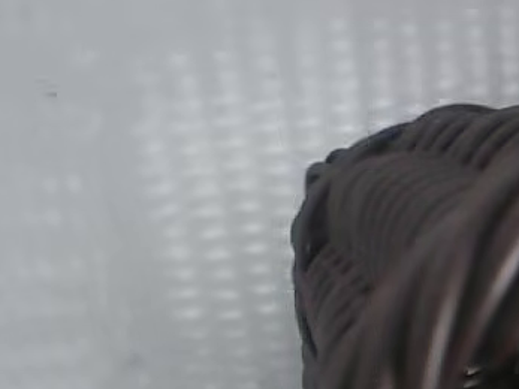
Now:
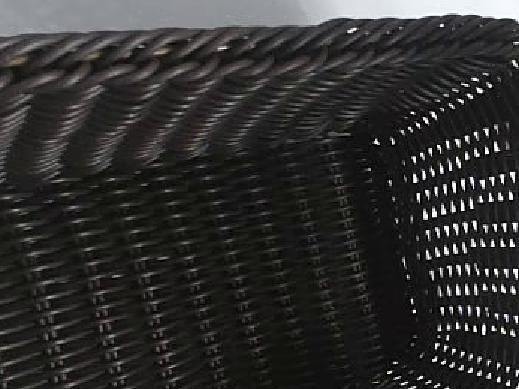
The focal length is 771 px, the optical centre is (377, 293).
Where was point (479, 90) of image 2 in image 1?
out of view
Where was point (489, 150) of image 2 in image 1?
out of view
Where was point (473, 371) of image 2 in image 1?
out of view
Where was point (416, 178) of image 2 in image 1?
out of view
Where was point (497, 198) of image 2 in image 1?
out of view
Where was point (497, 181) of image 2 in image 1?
out of view
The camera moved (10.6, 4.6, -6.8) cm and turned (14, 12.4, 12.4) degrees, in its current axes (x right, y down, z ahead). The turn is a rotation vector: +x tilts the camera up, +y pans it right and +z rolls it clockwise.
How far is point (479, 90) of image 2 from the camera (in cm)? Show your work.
Match in image 1: out of view, so can't triangulate
Depth by eye ≈ 33.5 cm
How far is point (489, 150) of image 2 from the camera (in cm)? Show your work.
Match in image 1: out of view, so can't triangulate
Depth by eye ≈ 34.1 cm
